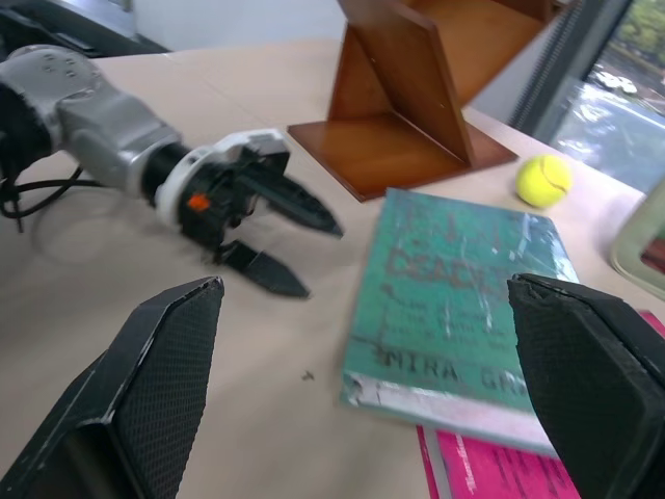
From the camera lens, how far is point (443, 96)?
15.99 inches

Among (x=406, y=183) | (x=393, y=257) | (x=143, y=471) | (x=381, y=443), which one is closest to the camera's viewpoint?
(x=143, y=471)

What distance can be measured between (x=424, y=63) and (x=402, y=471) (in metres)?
0.34

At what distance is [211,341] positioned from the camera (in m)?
0.09

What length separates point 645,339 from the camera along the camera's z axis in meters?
0.07

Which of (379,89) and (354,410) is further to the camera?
(379,89)

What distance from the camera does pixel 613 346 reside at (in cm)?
6.5

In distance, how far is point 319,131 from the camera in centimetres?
48.8

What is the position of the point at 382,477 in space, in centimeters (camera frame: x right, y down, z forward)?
(3.1, 12.8, 22.6)

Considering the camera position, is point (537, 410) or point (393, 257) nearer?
point (537, 410)

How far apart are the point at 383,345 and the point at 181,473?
18.5 cm

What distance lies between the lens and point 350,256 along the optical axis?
0.35 meters

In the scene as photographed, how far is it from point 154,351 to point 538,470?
0.801 feet

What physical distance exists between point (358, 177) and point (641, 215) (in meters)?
0.27

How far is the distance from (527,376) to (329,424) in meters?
0.18

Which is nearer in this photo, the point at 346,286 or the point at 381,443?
the point at 381,443

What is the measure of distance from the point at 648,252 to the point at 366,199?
275mm

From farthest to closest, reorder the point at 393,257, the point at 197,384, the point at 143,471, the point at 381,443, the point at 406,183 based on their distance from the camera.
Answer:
the point at 406,183 → the point at 393,257 → the point at 381,443 → the point at 197,384 → the point at 143,471

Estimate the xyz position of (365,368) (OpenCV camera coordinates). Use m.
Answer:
(0.021, 0.068, 0.233)

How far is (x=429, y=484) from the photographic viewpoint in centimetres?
22.5

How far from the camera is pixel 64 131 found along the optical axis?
25.7 centimetres

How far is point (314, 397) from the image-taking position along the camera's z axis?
25.5 cm

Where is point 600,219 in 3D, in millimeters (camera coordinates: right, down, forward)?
(321, -36, 473)
